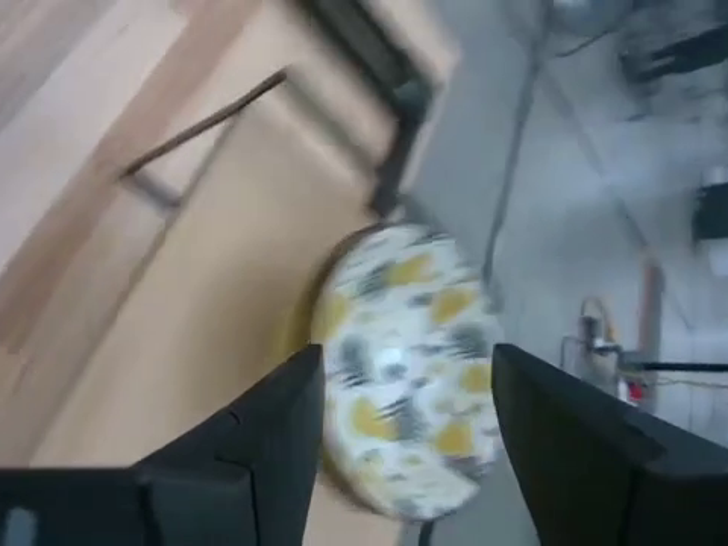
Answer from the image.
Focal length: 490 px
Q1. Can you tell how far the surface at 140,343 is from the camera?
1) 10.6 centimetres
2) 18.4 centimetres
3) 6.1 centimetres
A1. 2) 18.4 centimetres

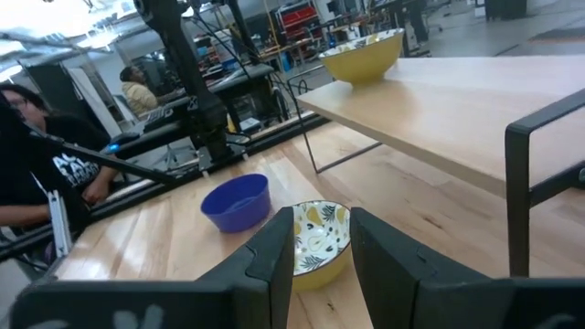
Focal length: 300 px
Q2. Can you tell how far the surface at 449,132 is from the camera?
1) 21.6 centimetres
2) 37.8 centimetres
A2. 1) 21.6 centimetres

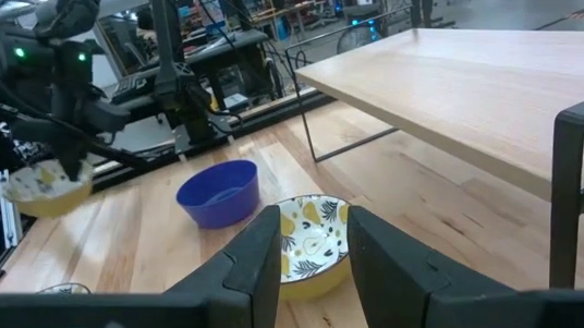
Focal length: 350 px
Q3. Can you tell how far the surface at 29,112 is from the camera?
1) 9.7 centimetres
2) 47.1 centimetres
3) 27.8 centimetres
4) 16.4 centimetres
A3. 2) 47.1 centimetres

